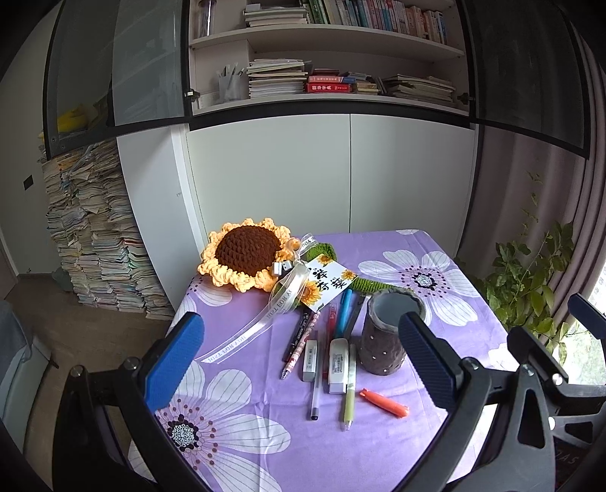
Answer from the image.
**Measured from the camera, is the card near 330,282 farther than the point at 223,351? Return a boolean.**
true

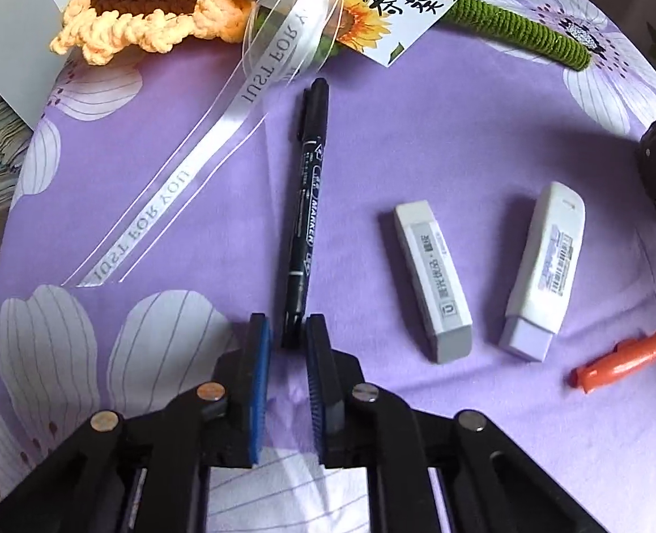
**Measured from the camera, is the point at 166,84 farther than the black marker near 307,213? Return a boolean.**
true

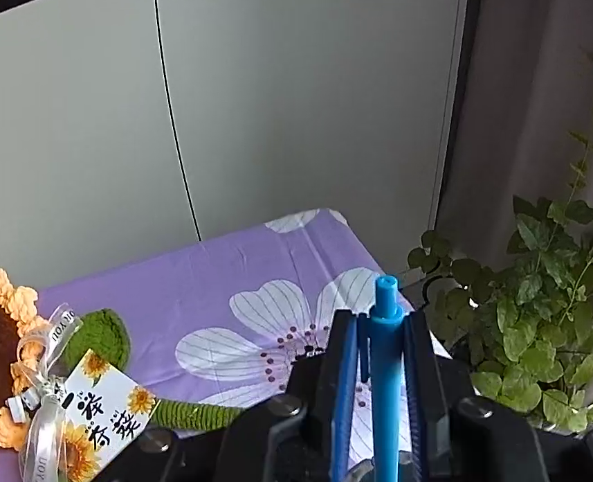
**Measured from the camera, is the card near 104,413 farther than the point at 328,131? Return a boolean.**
false

